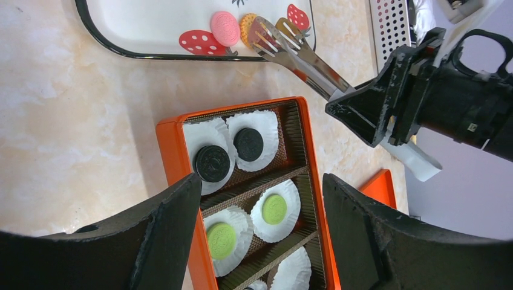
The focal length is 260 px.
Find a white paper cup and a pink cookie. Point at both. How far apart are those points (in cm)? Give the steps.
White paper cup: at (273, 222), depth ≈ 39.0 cm
Pink cookie: at (225, 28), depth ≈ 34.8 cm
Offset in the image plane ≈ 27.8 cm
Depth offset = 39.0 − 34.8 = 4.2 cm
Straight-line distance = √(offset in the image plane² + depth offset²) = √(27.8² + 4.2²) = 28.1 cm
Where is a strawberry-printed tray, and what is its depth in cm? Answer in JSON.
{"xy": [144, 28], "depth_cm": 28.3}
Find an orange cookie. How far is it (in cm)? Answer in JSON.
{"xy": [246, 20], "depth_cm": 36.4}
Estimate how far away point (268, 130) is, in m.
0.389
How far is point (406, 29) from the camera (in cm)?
58.7
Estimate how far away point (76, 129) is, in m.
0.243
